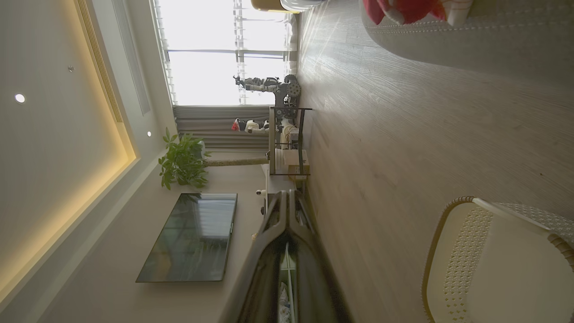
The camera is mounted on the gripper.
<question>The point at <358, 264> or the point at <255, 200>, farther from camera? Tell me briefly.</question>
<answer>My answer is the point at <255, 200>.</answer>
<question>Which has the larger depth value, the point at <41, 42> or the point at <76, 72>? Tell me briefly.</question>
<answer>The point at <76, 72> sits farther back.</answer>
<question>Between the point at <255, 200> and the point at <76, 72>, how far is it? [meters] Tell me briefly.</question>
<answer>Around 2.57 metres.</answer>
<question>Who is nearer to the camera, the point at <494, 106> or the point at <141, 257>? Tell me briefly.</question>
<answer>The point at <494, 106> is closer.</answer>
